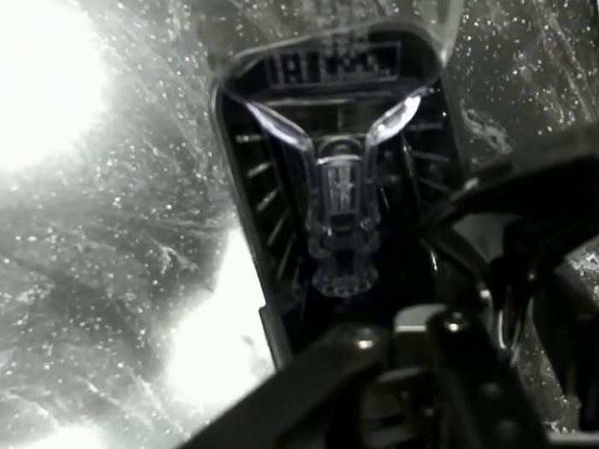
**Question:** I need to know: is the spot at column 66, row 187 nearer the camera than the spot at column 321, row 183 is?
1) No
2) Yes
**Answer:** 1

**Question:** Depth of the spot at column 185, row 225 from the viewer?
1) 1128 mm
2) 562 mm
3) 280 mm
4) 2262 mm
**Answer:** 3

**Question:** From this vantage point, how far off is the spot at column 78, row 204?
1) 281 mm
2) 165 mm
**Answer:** 1

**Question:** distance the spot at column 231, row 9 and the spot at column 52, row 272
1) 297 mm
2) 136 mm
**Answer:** 2

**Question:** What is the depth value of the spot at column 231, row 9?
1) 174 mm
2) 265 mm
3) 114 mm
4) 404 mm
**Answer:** 2

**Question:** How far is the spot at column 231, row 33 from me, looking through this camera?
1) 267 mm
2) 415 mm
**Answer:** 1

